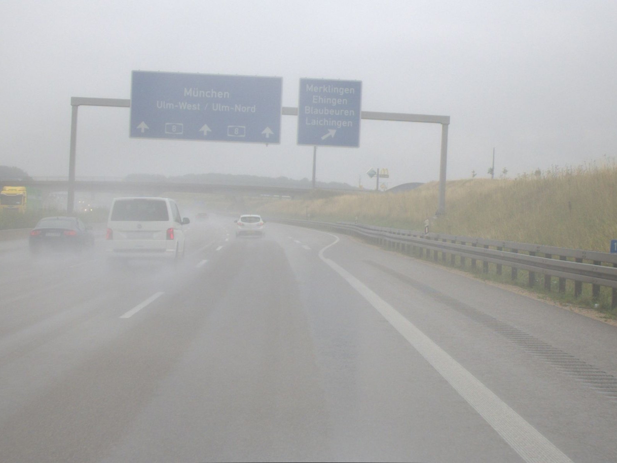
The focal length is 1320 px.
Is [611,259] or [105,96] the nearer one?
[611,259]

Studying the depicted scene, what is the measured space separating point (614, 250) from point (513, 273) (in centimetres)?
715

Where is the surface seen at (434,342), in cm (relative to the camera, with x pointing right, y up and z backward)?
(152, -132, -1598)

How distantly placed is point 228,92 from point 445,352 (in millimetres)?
66120

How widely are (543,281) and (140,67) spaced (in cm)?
5449

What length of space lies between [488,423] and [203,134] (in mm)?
70969

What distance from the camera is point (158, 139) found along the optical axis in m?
79.6

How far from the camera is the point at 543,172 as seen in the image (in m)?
25.3

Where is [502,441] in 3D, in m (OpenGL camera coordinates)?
(1.33, -1.43, -9.06)

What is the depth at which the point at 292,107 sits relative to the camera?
79.9m

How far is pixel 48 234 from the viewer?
1675 inches

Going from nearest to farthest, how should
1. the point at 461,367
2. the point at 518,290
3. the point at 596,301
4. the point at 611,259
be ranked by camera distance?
the point at 461,367 < the point at 596,301 < the point at 611,259 < the point at 518,290

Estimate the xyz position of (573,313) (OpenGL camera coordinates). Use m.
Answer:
(4.10, -1.26, -20.46)

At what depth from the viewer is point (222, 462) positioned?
8.13 meters

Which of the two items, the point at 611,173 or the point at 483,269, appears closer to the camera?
the point at 611,173

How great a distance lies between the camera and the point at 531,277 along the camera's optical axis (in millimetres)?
30282

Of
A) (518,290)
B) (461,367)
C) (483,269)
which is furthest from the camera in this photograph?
(483,269)

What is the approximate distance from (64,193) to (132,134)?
5.33m

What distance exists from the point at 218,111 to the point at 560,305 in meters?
58.5

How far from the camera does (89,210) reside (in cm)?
7937

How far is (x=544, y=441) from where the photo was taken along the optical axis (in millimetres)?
9174

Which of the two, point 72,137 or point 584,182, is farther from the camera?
point 72,137

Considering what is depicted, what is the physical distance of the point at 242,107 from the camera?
79.9 m
